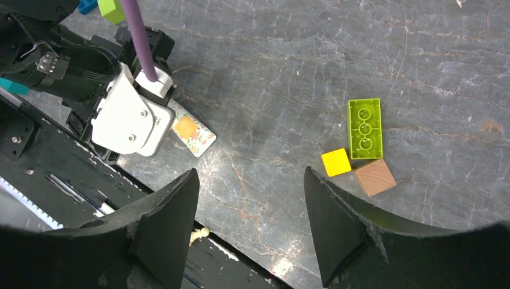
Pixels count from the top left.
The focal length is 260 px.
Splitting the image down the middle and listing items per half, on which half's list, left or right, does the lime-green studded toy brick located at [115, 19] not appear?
Right
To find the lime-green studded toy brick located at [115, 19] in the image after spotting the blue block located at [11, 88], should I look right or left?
Right
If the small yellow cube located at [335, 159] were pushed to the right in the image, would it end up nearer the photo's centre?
No
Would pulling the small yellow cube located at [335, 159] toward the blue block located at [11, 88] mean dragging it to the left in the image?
Yes
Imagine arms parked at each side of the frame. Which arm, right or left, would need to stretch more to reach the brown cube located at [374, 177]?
Left
